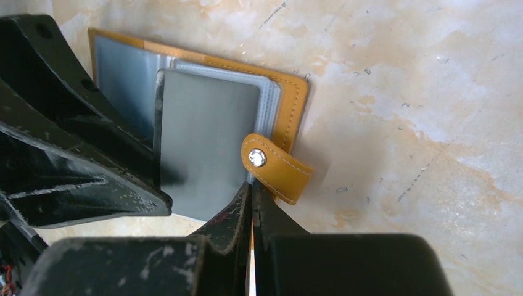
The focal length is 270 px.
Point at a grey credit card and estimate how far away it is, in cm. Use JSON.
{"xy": [206, 105], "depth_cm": 14.3}
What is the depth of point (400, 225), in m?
0.125
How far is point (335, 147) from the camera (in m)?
0.133
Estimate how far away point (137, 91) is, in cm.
17.3
